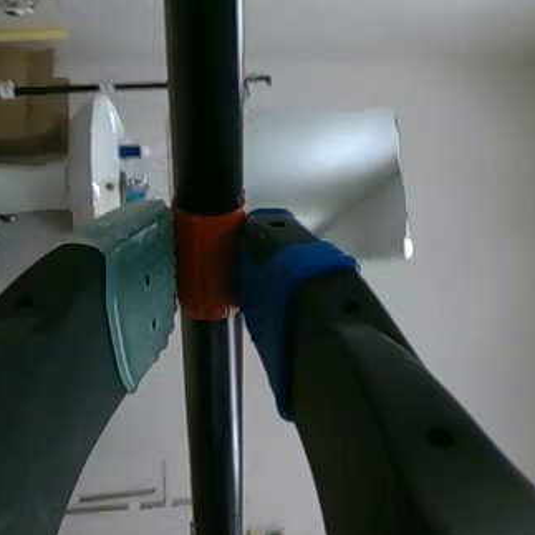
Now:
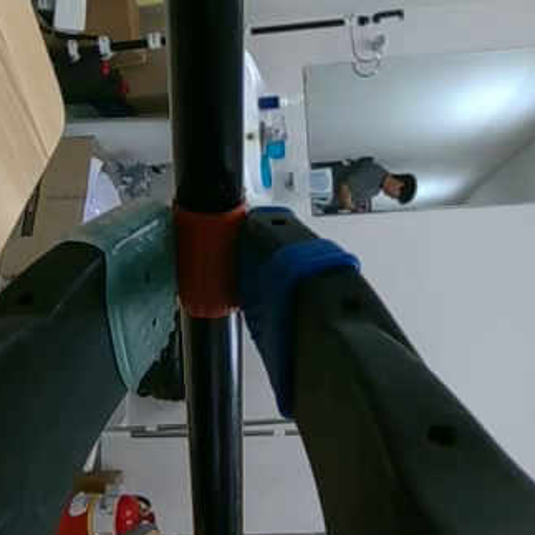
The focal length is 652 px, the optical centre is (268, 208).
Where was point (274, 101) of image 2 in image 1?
[135, 151]
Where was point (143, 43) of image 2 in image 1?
out of view
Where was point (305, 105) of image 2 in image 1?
[168, 154]
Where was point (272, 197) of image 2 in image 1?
hidden
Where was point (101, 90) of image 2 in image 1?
out of view
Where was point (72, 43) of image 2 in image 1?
out of view
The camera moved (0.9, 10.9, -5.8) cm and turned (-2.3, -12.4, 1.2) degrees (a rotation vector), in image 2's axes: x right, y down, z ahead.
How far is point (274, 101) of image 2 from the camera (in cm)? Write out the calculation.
Same point in image 1: (135, 151)
Lens distortion: small
Corrected for the turn = (135, 151) rotated by (2.3, 12.4, -1.2) degrees = (276, 127)
Shift in y = 127 - 101 = 26 px
Pixels from centre = 127 - 208 = -81 px
Depth = (focal length · move down - pixels from centre · move ahead) / shift = (652 · 10.9 - (-81) · (-5.8)) / 26 = (7106.8 - 469.8) / 26 = 6637 / 26 = 255.3 cm
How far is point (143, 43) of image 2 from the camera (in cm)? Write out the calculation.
Same point in image 1: out of view, so can't triangulate
Estimated depth ≈ 183.7 cm
